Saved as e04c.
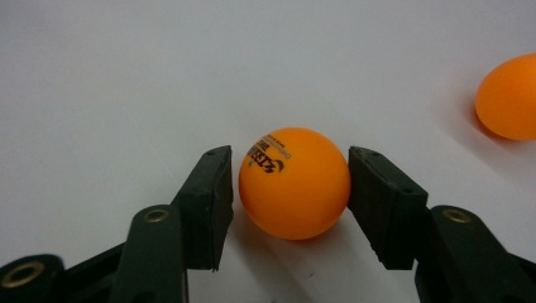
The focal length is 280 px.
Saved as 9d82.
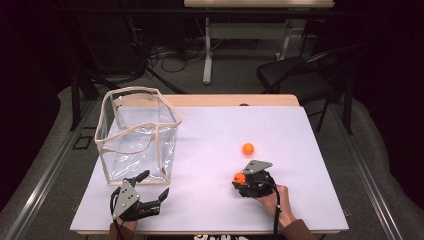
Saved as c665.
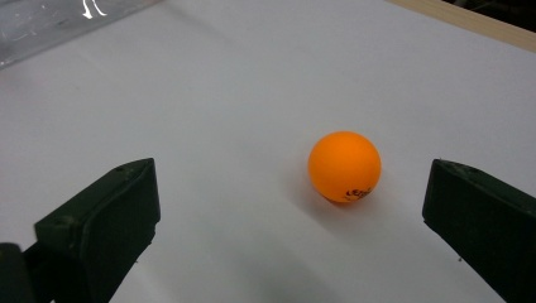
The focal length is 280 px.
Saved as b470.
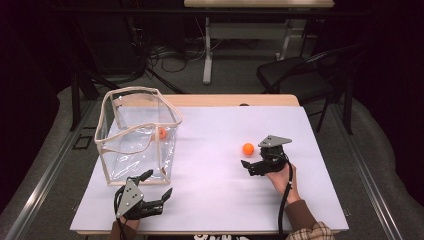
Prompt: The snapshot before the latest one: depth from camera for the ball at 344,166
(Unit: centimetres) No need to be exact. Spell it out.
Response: fourteen centimetres

